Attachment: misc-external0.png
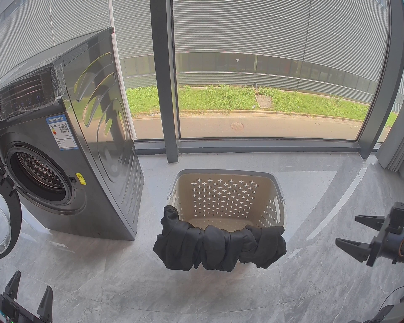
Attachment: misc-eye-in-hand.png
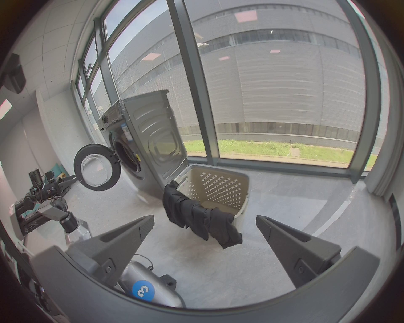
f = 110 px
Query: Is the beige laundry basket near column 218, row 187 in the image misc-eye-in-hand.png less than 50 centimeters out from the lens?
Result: no
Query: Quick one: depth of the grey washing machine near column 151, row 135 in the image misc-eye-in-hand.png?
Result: From the lens, the grey washing machine near column 151, row 135 in the image misc-eye-in-hand.png is about 64.8 centimeters away.
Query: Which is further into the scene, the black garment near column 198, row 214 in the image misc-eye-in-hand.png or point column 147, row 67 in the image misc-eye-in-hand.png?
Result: Of the two, the black garment near column 198, row 214 in the image misc-eye-in-hand.png and point column 147, row 67 in the image misc-eye-in-hand.png, the farther is point column 147, row 67 in the image misc-eye-in-hand.png.
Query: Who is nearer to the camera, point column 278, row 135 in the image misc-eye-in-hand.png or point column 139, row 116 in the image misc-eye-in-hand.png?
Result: Of the two, point column 278, row 135 in the image misc-eye-in-hand.png and point column 139, row 116 in the image misc-eye-in-hand.png, the one nearest the camera is point column 139, row 116 in the image misc-eye-in-hand.png.
